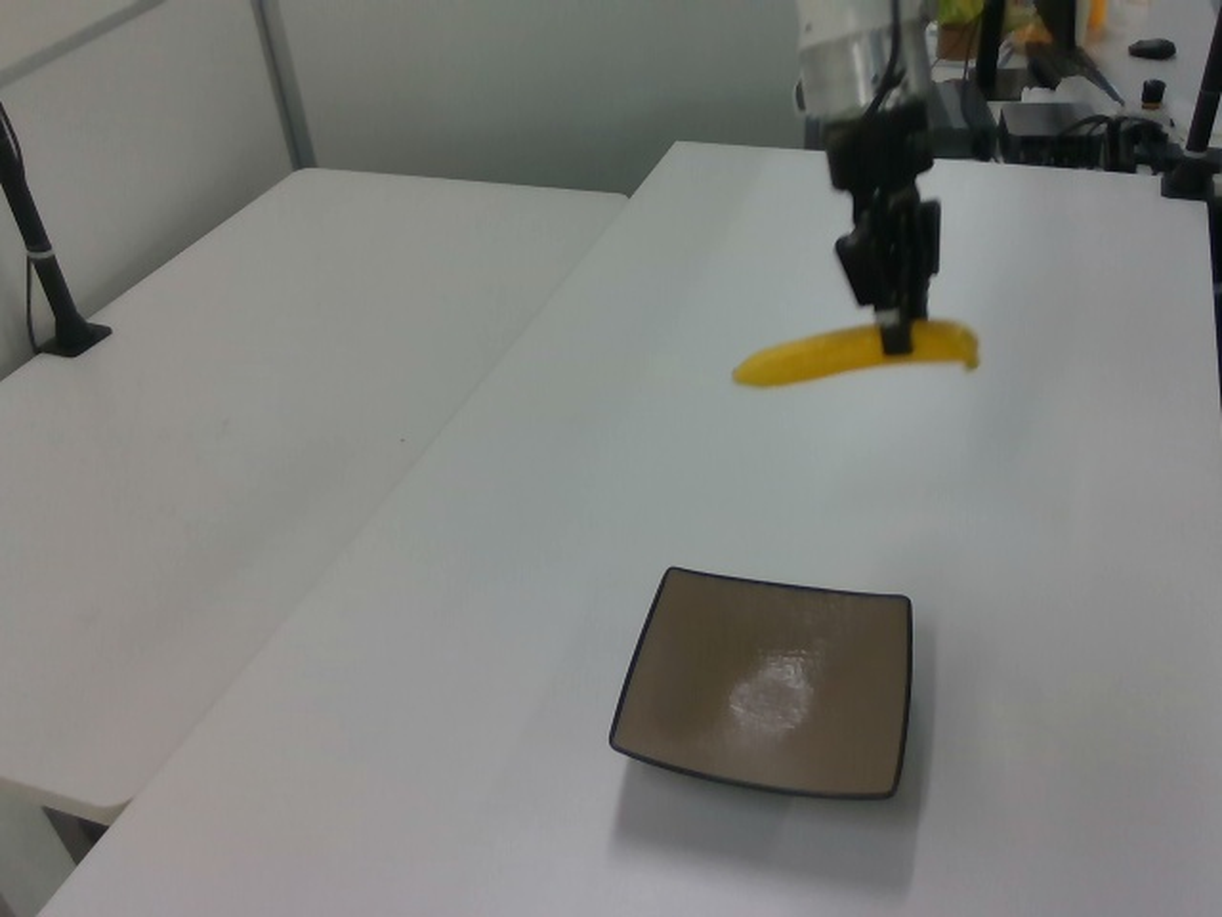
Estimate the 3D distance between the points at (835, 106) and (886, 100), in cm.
3.6
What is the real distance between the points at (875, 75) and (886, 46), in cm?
2.0
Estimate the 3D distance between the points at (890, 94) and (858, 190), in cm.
6.9
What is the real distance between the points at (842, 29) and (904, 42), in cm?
4.3
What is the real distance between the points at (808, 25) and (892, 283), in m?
0.193
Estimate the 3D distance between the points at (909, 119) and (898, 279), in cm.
11.4
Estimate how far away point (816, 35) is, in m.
0.814
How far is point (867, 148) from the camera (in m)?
0.827
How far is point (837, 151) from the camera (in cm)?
84.4
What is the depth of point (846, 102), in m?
0.815
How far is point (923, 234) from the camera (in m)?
0.881
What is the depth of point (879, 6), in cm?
79.2
